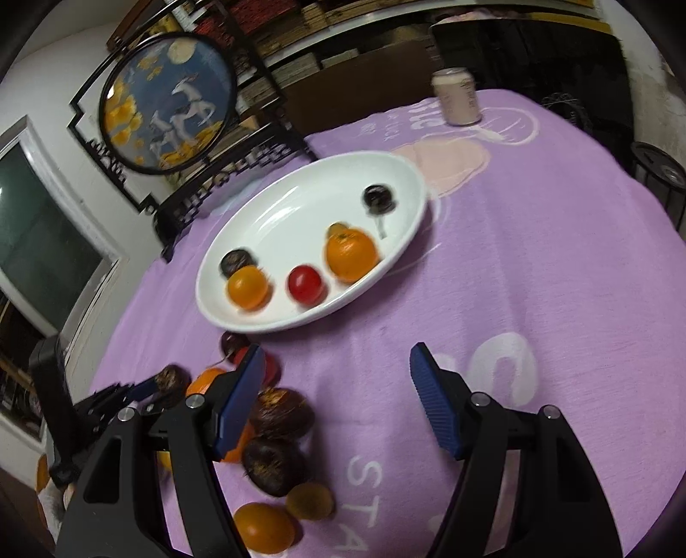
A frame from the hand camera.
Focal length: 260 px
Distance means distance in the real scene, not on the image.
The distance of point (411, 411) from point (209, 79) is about 56.8 centimeters.
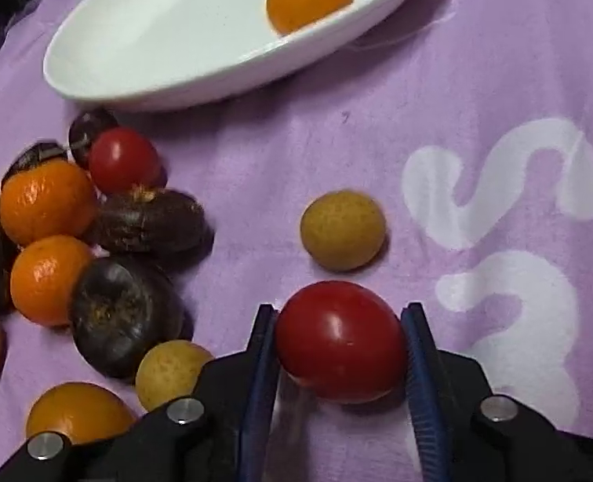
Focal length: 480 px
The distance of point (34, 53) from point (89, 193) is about 28.8 centimeters.
